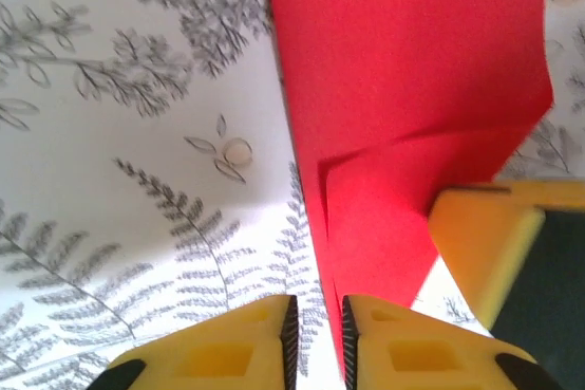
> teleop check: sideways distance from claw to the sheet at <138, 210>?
Best guess: 4.4 cm left.
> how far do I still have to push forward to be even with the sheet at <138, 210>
About 1.4 cm.
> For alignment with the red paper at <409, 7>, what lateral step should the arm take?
Approximately 2.4 cm right.
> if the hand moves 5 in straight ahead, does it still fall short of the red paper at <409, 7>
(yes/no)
No.
